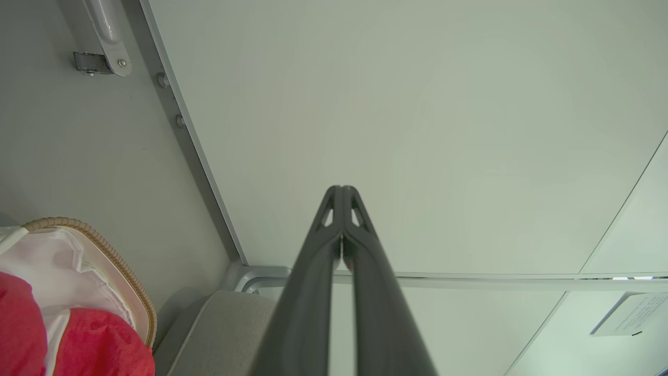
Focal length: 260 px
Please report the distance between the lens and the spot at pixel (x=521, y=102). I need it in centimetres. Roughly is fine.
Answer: 52 centimetres.
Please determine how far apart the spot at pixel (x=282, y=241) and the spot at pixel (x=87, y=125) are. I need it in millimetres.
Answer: 566 millimetres.
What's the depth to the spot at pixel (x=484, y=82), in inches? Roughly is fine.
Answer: 20 inches.
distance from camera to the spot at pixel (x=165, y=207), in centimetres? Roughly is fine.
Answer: 64 centimetres.
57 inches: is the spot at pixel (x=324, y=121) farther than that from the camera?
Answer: No.
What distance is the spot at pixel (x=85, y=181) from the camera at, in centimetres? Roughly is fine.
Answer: 45 centimetres.
